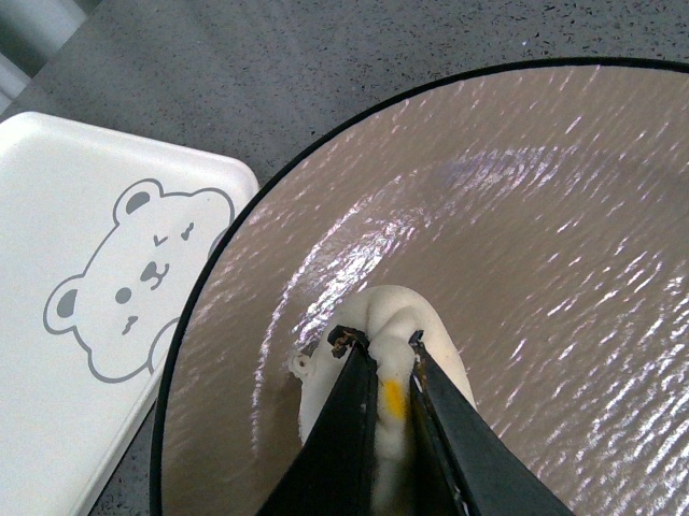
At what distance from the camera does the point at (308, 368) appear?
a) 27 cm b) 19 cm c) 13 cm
c)
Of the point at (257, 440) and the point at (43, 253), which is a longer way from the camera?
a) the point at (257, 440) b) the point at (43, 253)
b)
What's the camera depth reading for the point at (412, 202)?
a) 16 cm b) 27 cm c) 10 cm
a)
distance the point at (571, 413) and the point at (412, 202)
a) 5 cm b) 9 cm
b)
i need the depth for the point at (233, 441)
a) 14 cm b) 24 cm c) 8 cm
a)
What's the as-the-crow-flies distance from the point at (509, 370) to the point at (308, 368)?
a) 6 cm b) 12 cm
a)
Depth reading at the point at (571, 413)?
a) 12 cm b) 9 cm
a)
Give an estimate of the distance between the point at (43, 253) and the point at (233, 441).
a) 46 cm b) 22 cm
b)
